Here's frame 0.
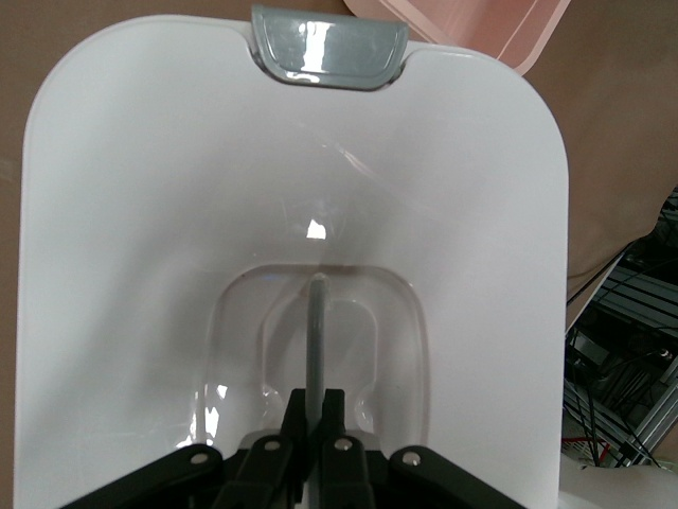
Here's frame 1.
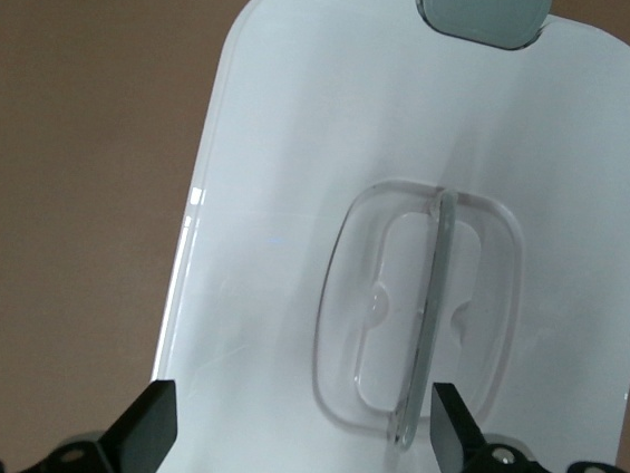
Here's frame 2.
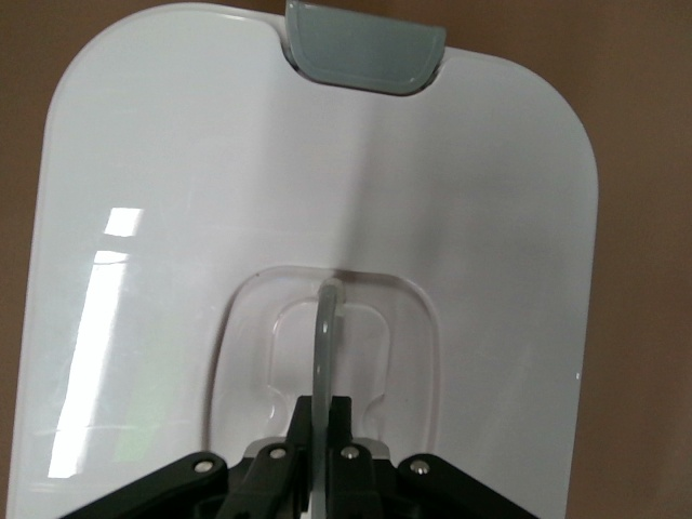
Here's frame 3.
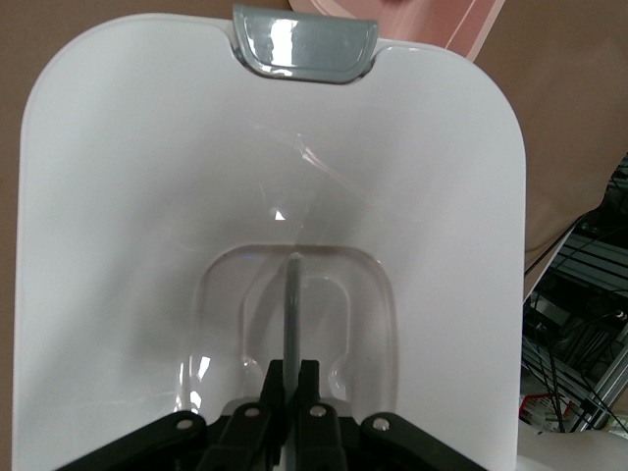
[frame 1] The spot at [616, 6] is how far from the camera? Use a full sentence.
The spot at [616, 6] lies at roughly 0.327 meters from the camera.
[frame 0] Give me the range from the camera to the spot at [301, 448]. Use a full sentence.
In camera coordinates, the spot at [301, 448] has a depth of 0.129 meters.
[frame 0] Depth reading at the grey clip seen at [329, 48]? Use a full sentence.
The camera sees the grey clip seen at [329, 48] at a depth of 0.162 meters.
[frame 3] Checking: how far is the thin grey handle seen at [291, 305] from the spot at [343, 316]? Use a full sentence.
The spot at [343, 316] lies at a distance from the thin grey handle seen at [291, 305] of about 0.040 meters.
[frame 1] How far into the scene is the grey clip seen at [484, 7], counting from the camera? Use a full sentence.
Measured from the camera, the grey clip seen at [484, 7] is 0.218 meters away.
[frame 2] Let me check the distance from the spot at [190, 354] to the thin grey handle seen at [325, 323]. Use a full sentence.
Taking depth into account, the spot at [190, 354] and the thin grey handle seen at [325, 323] are 0.063 meters apart.
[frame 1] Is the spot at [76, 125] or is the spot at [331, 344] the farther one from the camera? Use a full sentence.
As for the spot at [76, 125] and the spot at [331, 344], the farther away is the spot at [76, 125].
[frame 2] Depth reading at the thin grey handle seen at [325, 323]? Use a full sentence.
The camera sees the thin grey handle seen at [325, 323] at a depth of 0.172 meters.
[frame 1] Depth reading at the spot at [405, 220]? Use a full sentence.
The distance from the camera to the spot at [405, 220] is 0.218 meters.
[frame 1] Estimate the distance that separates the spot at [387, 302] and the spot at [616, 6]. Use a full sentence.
As the crow flies, the spot at [387, 302] to the spot at [616, 6] is 0.316 meters.
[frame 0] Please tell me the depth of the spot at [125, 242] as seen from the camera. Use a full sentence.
The camera is separated from the spot at [125, 242] by 0.168 meters.
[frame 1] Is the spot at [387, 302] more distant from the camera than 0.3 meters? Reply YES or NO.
NO
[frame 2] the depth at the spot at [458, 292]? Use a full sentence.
The distance between the camera and the spot at [458, 292] comes out to 0.200 meters.
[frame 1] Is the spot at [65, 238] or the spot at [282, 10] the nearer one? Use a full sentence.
Looking at the spot at [65, 238] and the spot at [282, 10], the camera sits closer to the spot at [282, 10].
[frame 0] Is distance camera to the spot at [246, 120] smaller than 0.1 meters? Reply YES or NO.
NO
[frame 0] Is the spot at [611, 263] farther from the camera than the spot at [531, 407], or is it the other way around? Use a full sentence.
Of the spot at [611, 263] and the spot at [531, 407], the one sitting further away is the spot at [611, 263].
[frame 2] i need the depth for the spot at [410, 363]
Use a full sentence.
In camera coordinates, the spot at [410, 363] has a depth of 0.198 meters.
